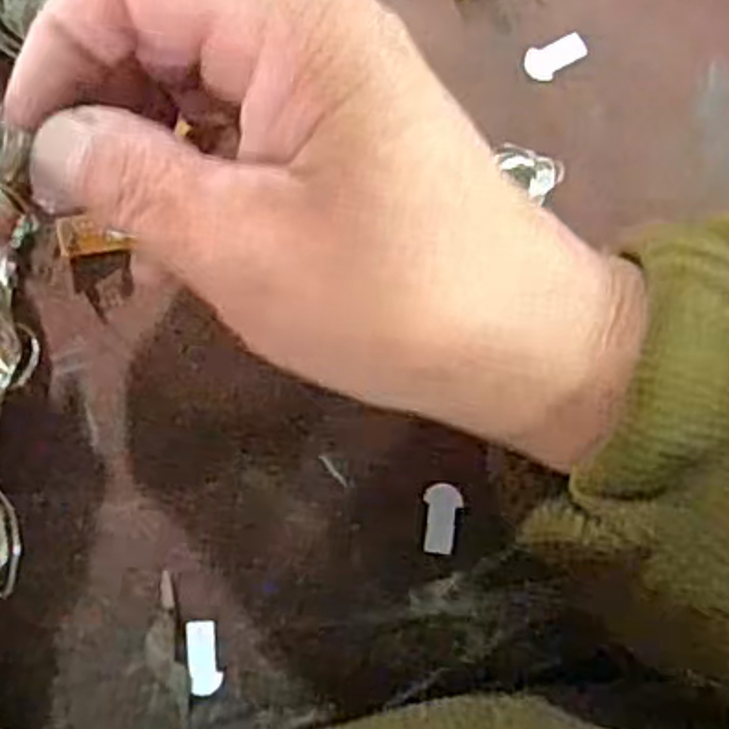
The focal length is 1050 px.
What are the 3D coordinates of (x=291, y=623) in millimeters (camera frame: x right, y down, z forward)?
(-19, 65, 274)

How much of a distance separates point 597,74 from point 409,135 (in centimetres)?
13.5

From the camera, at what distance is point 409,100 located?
0.597 ft

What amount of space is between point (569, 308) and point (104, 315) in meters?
0.13

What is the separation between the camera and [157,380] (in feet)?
0.90

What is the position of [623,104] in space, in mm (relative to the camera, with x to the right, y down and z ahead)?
(71, -73, 296)

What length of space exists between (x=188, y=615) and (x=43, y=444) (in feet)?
0.19

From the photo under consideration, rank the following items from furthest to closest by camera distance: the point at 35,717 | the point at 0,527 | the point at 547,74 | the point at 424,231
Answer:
the point at 547,74
the point at 35,717
the point at 0,527
the point at 424,231

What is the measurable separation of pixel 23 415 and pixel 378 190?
139 mm

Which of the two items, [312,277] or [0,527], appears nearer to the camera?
[312,277]

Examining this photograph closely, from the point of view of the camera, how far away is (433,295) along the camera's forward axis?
0.18m

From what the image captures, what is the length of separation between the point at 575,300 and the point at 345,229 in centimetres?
4.4

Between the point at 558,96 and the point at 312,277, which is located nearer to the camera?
the point at 312,277

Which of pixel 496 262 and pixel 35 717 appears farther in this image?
pixel 35 717

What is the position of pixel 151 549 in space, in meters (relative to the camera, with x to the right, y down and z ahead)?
(-0.055, 0.047, 0.271)

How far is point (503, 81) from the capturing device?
0.951ft

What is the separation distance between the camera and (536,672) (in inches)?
10.70

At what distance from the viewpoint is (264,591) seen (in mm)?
274

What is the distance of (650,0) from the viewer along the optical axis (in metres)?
0.30

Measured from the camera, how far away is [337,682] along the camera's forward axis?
10.73 inches

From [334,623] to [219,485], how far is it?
0.04 meters

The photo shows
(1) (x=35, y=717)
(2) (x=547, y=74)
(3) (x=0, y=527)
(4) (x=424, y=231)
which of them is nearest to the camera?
(4) (x=424, y=231)

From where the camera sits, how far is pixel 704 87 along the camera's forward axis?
0.30m
